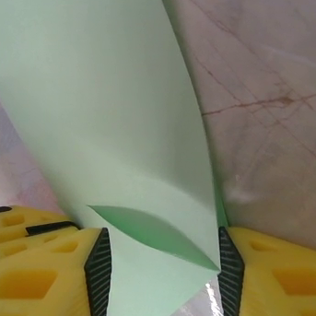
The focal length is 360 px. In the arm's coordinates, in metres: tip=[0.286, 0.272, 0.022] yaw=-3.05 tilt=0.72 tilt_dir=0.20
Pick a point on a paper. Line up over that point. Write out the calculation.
Paper: pixel (78, 53)
Going straight down, the gripper lands at: (191, 217)
Gap right in the image: about -0.042 m
Gap up in the image: about 0.040 m
Image right, in the arm's axes = (cos(yaw), sin(yaw)) = (cos(-3.05), sin(-3.05)) = (-0.996, -0.091)
Image up, in the arm's axes = (-sin(yaw), cos(yaw)) = (0.091, -0.996)
Move = gap right * image right + gap up * image up = -0.042 * (-0.996, -0.091) + 0.040 * (0.091, -0.996) = (0.045, -0.036) m
New position = tip + move = (0.286, 0.272) + (0.045, -0.036) = (0.331, 0.236) m
Distance to move = sqrt(0.045^2 + (-0.036)^2) = 0.058 m
Already lined up (within 0.02 m)? 0.058 >= 0.02, so no
